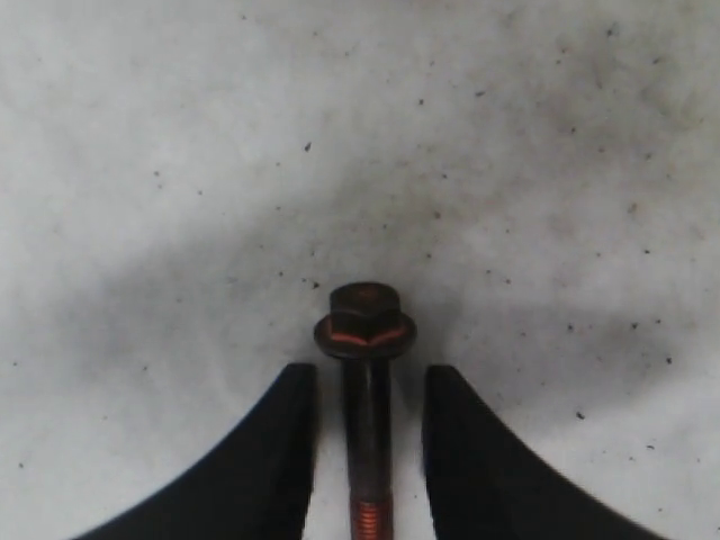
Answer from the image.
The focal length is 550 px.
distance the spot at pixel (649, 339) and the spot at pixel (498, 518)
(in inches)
Close to 3.1 in.
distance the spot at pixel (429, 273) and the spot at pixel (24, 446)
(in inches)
Close to 3.6 in.
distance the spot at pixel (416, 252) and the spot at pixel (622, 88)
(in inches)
Close to 2.0 in.
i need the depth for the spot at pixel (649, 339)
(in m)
Roughly 0.126 m from the viewpoint.
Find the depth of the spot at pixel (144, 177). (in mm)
It's roughly 103 mm from the lens.
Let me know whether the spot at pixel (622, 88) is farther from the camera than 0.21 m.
no
